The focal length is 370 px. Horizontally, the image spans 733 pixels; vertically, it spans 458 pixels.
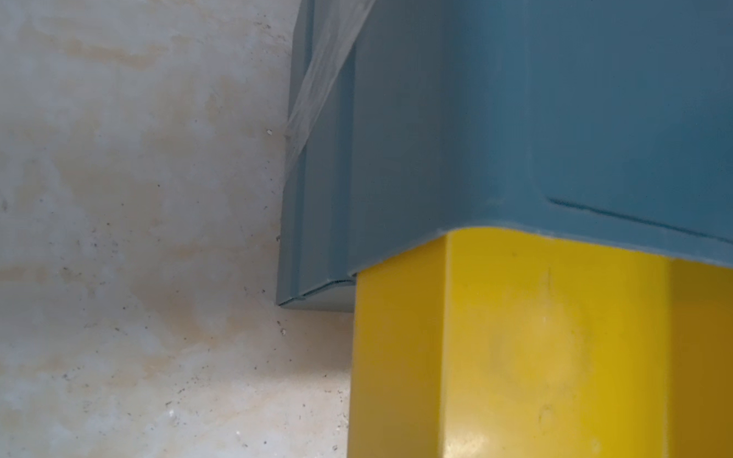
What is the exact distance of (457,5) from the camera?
7.8 cm

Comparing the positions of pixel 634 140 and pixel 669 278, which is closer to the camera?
pixel 634 140

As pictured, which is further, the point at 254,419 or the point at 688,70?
the point at 254,419

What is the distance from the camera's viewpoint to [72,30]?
25.1 centimetres

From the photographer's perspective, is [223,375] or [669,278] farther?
[223,375]

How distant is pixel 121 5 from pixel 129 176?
115mm

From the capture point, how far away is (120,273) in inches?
9.10

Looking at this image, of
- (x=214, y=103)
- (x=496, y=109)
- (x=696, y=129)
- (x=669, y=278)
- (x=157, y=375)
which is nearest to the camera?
(x=496, y=109)

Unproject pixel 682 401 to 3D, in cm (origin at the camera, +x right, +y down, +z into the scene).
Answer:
(15.9, 8.2, 18.3)

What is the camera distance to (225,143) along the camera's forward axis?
10.91 inches

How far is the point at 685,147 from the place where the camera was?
0.311 feet

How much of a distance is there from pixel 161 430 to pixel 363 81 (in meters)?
0.23

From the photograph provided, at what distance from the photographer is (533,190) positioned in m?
0.07

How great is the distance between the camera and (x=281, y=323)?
265 millimetres

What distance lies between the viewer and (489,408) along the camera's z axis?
150 mm

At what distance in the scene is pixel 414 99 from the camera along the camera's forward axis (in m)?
0.09

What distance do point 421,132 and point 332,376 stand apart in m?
0.23

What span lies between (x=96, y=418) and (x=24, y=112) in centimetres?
18.2

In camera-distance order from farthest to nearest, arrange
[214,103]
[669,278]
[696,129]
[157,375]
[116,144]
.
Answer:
[214,103] > [116,144] > [157,375] > [669,278] > [696,129]

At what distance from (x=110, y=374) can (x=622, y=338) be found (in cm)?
29.1

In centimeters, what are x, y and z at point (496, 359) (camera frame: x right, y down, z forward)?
(5.5, 5.2, 15.4)

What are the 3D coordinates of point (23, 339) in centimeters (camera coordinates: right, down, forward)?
(-20.1, 6.0, 20.4)

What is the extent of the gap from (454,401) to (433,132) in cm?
10.8
